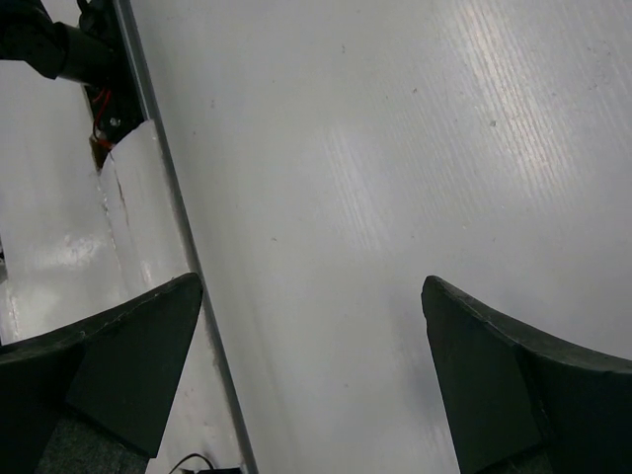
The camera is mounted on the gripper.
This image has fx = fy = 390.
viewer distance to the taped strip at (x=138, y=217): 0.477 m
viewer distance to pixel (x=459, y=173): 0.273 m
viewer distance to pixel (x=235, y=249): 0.396 m
